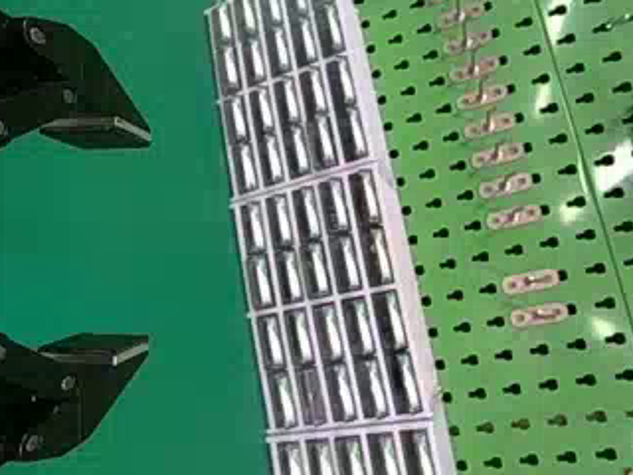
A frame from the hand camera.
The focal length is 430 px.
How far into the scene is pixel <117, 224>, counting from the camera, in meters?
Depth: 0.435 m.
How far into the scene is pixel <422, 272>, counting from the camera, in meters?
Depth: 0.683 m.
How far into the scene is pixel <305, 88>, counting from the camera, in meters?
Depth: 0.620 m.
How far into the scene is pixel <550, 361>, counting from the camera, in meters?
Depth: 0.598 m.
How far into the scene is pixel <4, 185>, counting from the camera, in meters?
Depth: 0.339 m.
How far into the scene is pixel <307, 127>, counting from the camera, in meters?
Depth: 0.605 m.
